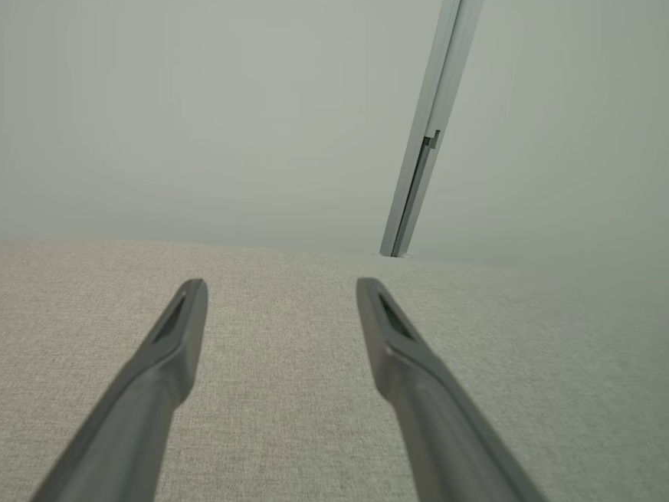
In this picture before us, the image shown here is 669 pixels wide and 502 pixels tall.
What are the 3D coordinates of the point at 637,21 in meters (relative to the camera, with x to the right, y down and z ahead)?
(0.541, -0.413, 0.718)

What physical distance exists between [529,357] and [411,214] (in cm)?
49.6

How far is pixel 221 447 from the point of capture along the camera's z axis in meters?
0.21

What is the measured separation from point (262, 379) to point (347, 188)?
21.49 inches

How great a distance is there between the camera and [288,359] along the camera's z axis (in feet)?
0.92

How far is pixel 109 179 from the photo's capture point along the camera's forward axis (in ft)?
2.13

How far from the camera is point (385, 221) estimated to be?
0.80 m

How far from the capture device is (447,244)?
2.800 ft

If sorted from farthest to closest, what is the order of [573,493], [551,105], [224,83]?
[551,105], [224,83], [573,493]

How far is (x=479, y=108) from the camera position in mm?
741

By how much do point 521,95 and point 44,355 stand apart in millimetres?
831

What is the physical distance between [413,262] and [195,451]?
364 millimetres

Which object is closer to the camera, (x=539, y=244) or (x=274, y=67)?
(x=274, y=67)

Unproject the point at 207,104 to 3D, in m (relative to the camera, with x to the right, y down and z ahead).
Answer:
(-0.221, -0.254, 0.636)

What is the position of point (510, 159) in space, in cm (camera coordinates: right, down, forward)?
(34.7, -18.2, 79.2)

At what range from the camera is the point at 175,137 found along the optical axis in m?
0.65

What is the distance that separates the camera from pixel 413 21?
65.3 centimetres

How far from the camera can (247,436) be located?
21.7 cm

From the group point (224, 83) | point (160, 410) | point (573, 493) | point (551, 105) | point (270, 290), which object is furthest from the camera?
point (551, 105)

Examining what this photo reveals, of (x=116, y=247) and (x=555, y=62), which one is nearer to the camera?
(x=116, y=247)

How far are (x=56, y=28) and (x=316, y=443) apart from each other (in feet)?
2.28

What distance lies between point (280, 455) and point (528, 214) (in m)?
0.80
